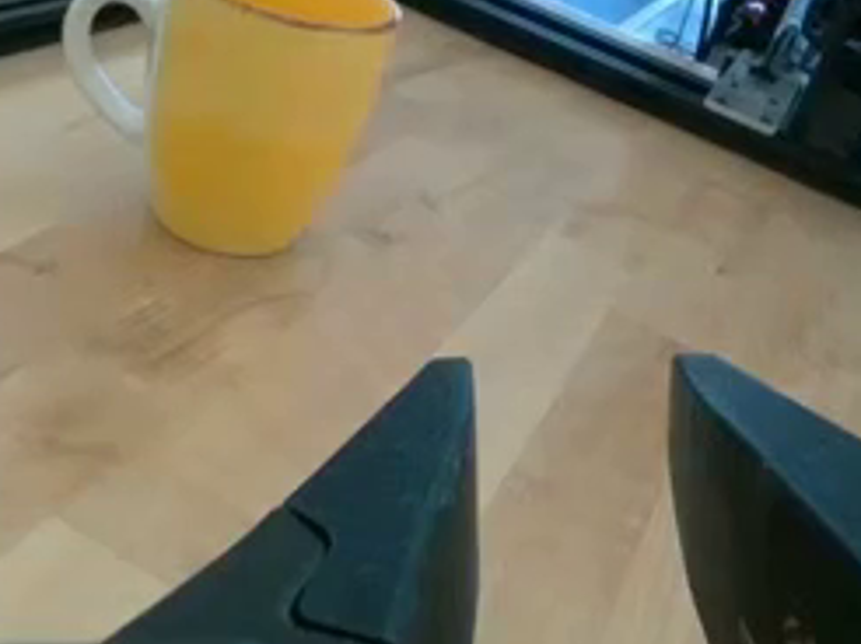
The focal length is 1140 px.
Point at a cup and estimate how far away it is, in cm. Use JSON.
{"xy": [267, 26], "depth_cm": 38.3}
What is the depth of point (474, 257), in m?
0.503
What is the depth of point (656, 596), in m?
0.343
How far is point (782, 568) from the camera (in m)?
0.078
